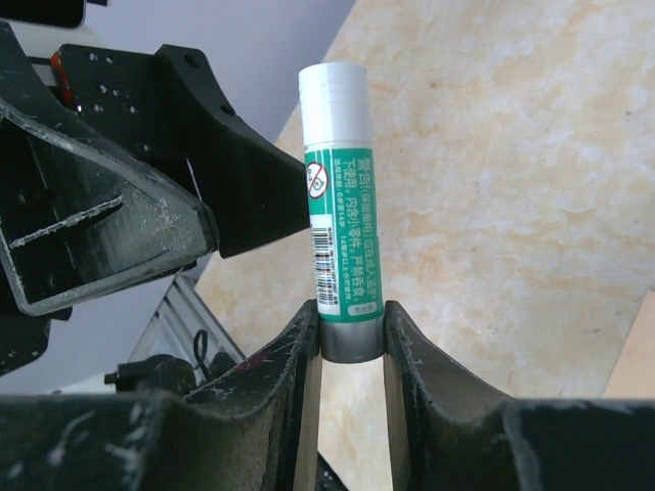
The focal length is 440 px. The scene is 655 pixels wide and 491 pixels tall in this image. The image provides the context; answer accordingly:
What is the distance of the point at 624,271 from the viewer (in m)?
0.297

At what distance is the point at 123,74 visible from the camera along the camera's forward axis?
197 mm

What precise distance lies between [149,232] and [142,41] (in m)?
0.568

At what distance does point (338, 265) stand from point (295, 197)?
5.5 cm

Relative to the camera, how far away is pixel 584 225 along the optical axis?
0.327m

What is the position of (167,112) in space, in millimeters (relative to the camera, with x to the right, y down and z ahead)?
(-72, -60, 206)

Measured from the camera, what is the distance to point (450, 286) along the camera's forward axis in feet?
1.287

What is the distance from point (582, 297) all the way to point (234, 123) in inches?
10.76

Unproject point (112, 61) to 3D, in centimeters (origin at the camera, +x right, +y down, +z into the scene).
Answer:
(-9.1, -7.8, 19.6)

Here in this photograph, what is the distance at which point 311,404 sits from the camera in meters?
0.109

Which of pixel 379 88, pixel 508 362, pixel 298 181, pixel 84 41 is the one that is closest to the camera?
pixel 298 181

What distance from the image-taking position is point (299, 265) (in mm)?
547

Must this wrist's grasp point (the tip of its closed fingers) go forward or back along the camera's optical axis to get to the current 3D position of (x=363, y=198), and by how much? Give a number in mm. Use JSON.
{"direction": "back", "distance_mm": 29}

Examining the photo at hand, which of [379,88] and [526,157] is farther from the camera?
[379,88]

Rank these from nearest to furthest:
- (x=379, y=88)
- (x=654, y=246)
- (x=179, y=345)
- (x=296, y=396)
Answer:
(x=296, y=396), (x=654, y=246), (x=379, y=88), (x=179, y=345)

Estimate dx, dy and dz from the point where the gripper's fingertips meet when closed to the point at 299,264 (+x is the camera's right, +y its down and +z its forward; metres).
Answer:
(-0.043, 0.002, 0.399)

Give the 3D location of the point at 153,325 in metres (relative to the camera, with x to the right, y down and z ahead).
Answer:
(-0.281, 0.130, 0.742)

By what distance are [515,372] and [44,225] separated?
1.023 feet

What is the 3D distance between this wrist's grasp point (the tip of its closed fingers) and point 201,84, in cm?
12.6

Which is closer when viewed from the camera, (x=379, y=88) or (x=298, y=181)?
(x=298, y=181)

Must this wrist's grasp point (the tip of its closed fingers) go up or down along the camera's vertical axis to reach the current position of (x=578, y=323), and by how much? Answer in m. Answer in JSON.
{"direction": "down", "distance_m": 0.036}

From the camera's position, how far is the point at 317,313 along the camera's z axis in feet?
0.423

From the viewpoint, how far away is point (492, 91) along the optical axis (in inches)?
17.01

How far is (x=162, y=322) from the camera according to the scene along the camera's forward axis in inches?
28.55

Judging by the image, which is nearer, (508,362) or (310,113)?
(310,113)

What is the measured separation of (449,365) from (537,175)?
0.331m

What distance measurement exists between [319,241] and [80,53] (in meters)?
0.140
